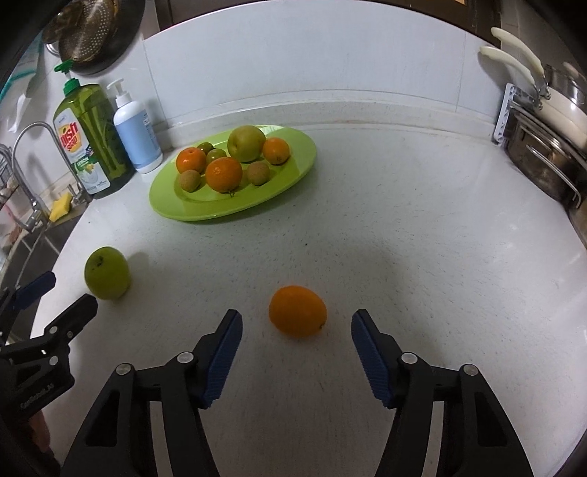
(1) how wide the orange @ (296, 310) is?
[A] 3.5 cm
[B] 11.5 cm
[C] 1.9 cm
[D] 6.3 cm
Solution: [A] 3.5 cm
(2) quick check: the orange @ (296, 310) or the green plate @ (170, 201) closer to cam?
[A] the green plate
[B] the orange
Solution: [B] the orange
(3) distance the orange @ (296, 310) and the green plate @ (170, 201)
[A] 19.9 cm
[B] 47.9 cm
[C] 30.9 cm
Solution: [A] 19.9 cm
